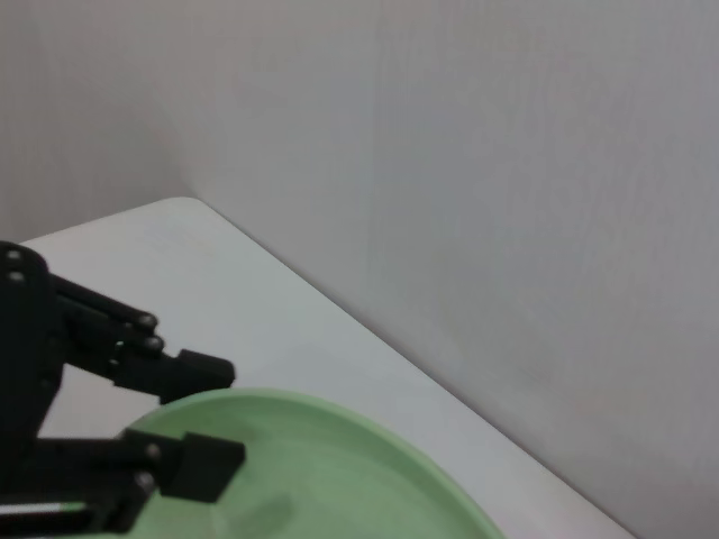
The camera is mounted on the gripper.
Guess how far the spot at x=592, y=338 is from the lens.
roughly 0.404m

Is the spot at x=601, y=176 more than 0.2m from where the picture was taken? (yes/no)
yes

What distance separates the spot at x=592, y=338 from the spot at x=262, y=36?
roughly 0.337m

Length of the straight line joining the spot at x=635, y=289 and the spot at x=601, y=176?
roughly 0.064m

Depth-wise, which is further back, the spot at x=353, y=297 or the spot at x=635, y=289?
the spot at x=353, y=297

